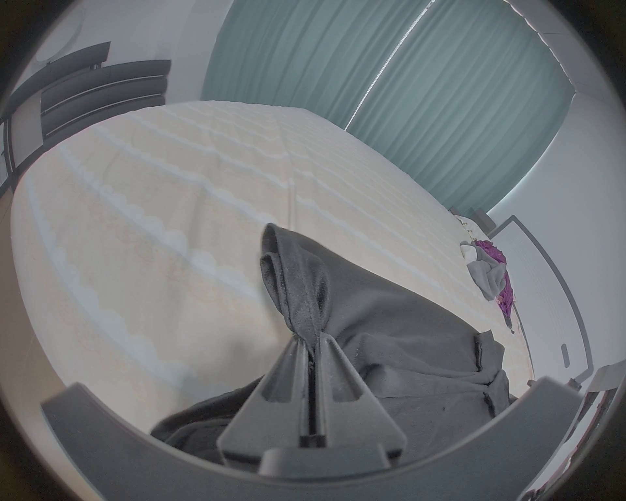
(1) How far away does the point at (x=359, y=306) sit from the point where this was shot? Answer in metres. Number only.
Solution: 0.134
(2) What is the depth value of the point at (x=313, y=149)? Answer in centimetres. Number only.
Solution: 38.7
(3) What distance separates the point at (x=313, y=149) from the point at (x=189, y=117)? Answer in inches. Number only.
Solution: 11.7
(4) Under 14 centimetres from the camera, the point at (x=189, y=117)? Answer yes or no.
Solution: No.
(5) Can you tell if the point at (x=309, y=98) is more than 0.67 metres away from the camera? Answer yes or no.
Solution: Yes.
